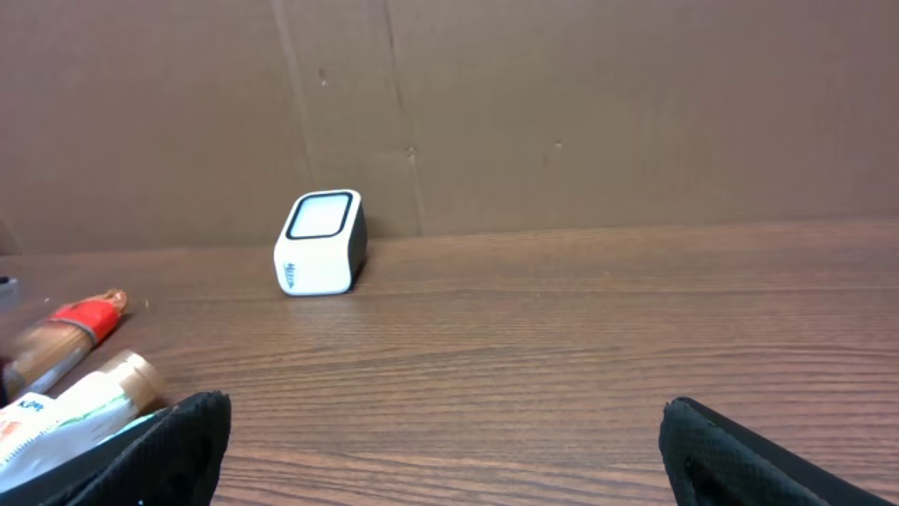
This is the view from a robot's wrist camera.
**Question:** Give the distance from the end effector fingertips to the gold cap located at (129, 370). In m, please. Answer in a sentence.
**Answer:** The distance separating the gold cap located at (129, 370) from the fingertips is 0.362 m.

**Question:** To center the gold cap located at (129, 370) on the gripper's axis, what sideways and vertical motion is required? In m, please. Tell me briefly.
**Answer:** You'd move 0.248 m left and 0.160 m down.

